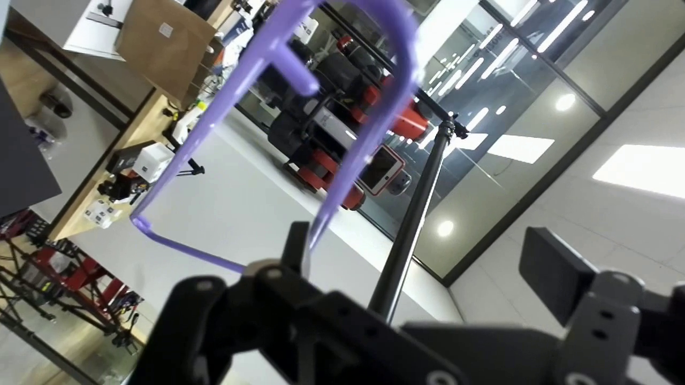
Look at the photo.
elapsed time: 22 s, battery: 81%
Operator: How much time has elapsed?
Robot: 22 seconds have elapsed.
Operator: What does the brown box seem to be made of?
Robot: Cardboard.
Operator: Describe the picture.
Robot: A tilted view of a lab-like indoor space shows a purple hanger near black gripper parts, with a black pole, a cluttered wooden surface, red and black equipment, glass panels and bright ceiling lights.
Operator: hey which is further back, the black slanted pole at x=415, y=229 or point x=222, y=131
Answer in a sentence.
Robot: That's point x=222, y=131.
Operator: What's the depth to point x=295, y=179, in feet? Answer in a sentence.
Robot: The depth is 8.1 ft.
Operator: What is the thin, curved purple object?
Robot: It looks like a plastic clothes hanger.
